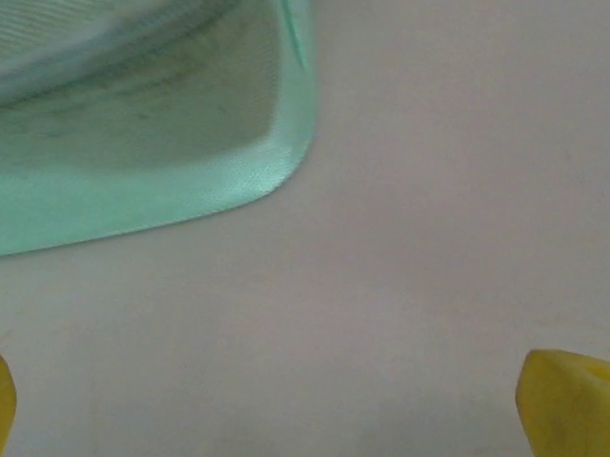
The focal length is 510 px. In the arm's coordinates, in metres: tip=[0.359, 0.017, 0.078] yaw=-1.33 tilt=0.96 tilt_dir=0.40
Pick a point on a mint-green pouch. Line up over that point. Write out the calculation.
Mint-green pouch: pixel (62, 76)
Spot straight below the gripper: (311, 407)
Error right in the image ≈ -0.045 m
Error up in the image ≈ 0.068 m
Image right, in the arm's axes = (cos(yaw), sin(yaw)) = (cos(-1.33), sin(-1.33)) = (0.238, -0.971)
Image up, in the arm's axes = (-sin(yaw), cos(yaw)) = (0.971, 0.238)
Move = error right · image right + error up · image up = -0.045 · (0.238, -0.971) + 0.068 · (0.971, 0.238) = (0.055, 0.060) m
Goal = tip + move = (0.359, 0.017) + (0.055, 0.060) = (0.414, 0.077) m
Distance to move = √(0.055² + 0.060²) = 0.081 m
Lined up already (within 0.02 m)? 0.081 ≥ 0.02, so no
